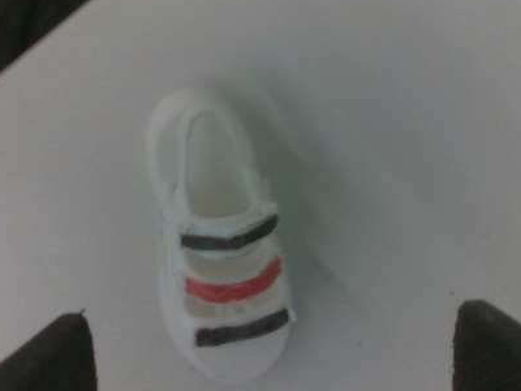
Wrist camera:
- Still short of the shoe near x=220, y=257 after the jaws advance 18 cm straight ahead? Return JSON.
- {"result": false}
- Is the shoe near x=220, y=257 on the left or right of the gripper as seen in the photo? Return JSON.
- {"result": "left"}
